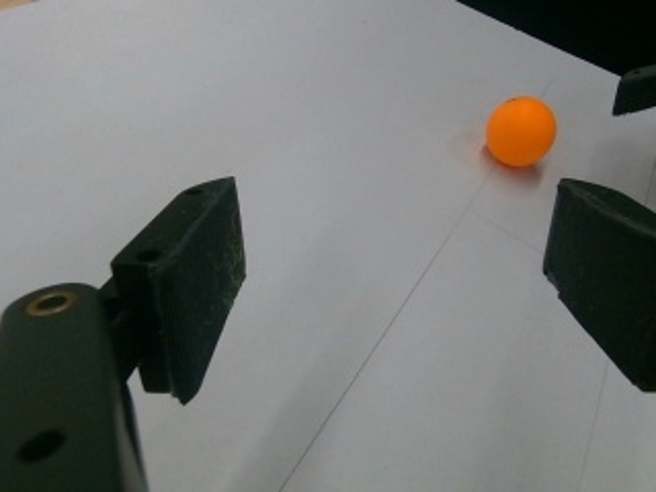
A grasp on the orange ball requires a jaw opening of about 3.8 cm.
The orange ball appears at a camera distance of 25.1 cm.
